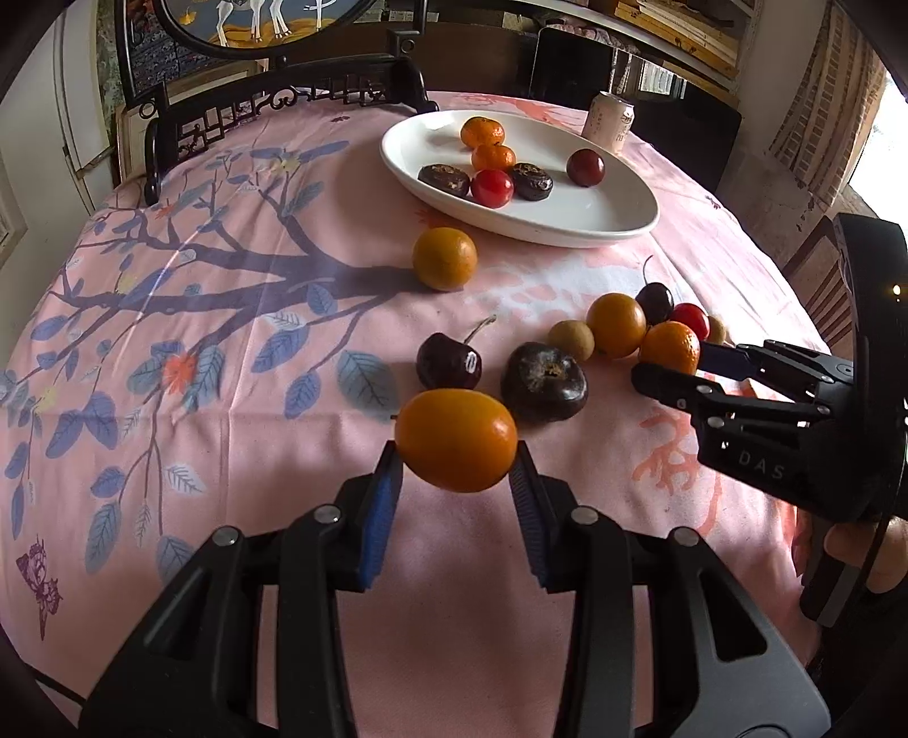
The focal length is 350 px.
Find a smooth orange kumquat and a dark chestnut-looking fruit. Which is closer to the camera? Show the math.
Smooth orange kumquat: at (455, 440), depth ≈ 10.0 cm
Dark chestnut-looking fruit: at (543, 382), depth ≈ 15.0 cm
Depths: 10.0 < 15.0
Closer to the camera: smooth orange kumquat
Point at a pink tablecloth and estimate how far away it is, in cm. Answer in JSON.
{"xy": [227, 352], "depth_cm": 15.9}
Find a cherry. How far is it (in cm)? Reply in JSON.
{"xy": [449, 361], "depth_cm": 15.1}
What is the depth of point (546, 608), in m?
0.11
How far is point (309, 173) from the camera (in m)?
0.26
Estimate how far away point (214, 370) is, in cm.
15.1
